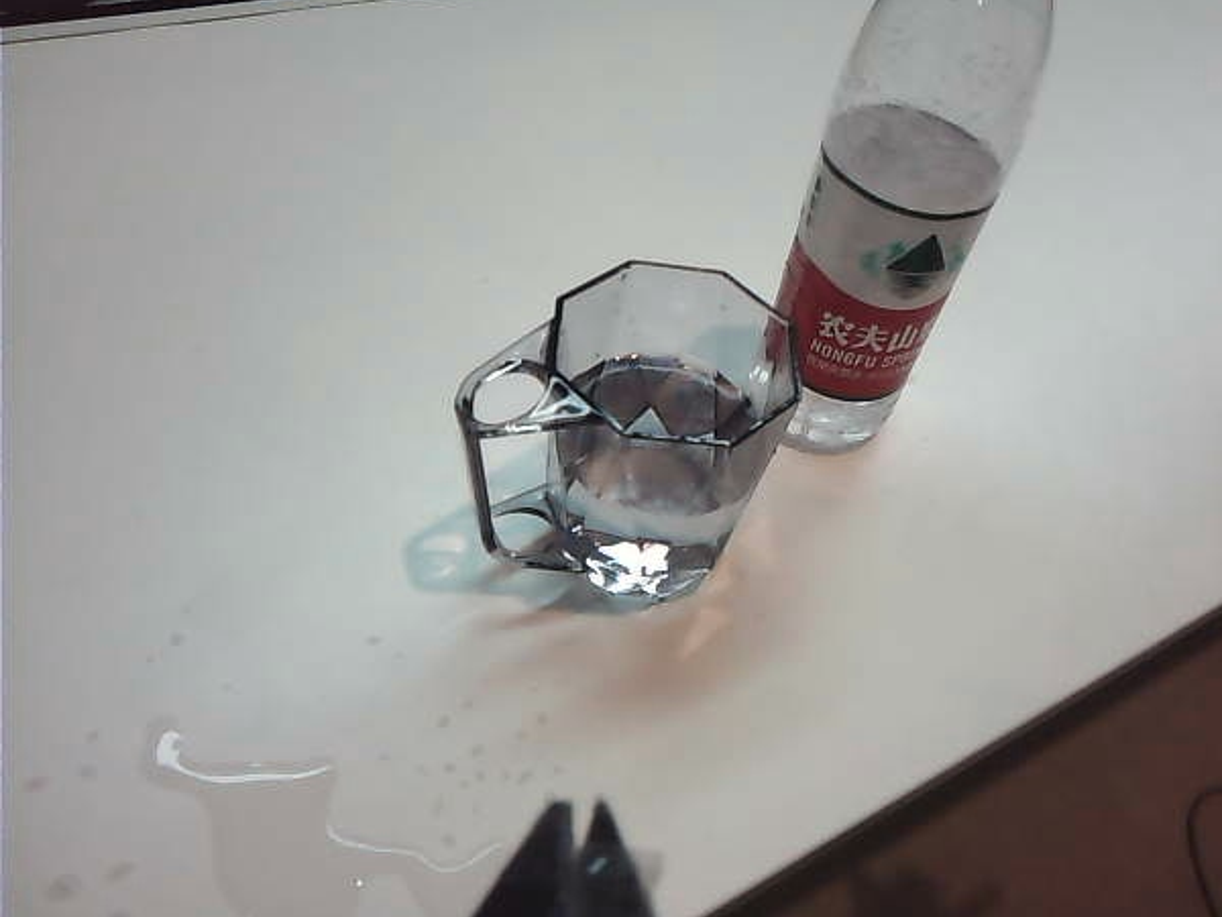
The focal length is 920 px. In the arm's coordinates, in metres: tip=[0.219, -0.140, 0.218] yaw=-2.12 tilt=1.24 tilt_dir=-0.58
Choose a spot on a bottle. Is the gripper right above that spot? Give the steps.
Bottle: at (933, 94)
Spot straight below the gripper: below the image
Gap right in the image ≈ 0.085 m
Gap up in the image ≈ 0.229 m
Image right, in the arm's axes = (cos(yaw), sin(yaw)) = (cos(-2.12), sin(-2.12)) = (-0.522, -0.853)
Image up, in the arm's axes = (-sin(yaw), cos(yaw)) = (0.853, -0.522)
Move = gap right × image right + gap up × image up = 0.085 × (-0.522, -0.853) + 0.229 × (0.853, -0.522) = (0.151, -0.192) m
New position = tip + move = (0.219, -0.140) + (0.151, -0.192) = (0.370, -0.332) m
Distance to move = √(0.151² + (-0.192)²) = 0.244 m
Lined up (within 0.02 m)? 0.244 ≥ 0.02, so no
